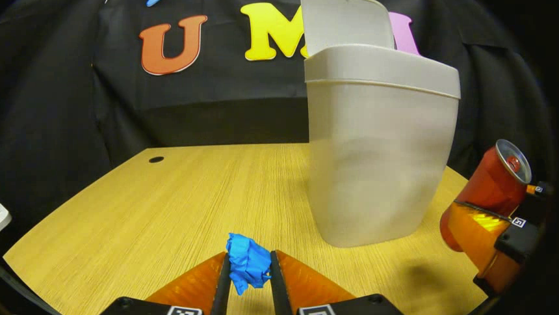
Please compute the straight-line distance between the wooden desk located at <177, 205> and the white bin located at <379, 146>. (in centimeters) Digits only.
37.1

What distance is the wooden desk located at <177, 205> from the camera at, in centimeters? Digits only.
36.7

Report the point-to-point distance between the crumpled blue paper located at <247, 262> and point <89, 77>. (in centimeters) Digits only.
100.7

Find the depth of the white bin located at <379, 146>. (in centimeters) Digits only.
18.9

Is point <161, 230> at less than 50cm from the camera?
Yes.

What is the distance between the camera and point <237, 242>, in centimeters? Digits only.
13.4

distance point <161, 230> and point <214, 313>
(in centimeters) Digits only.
30.1

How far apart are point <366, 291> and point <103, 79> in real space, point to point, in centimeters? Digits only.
108.2

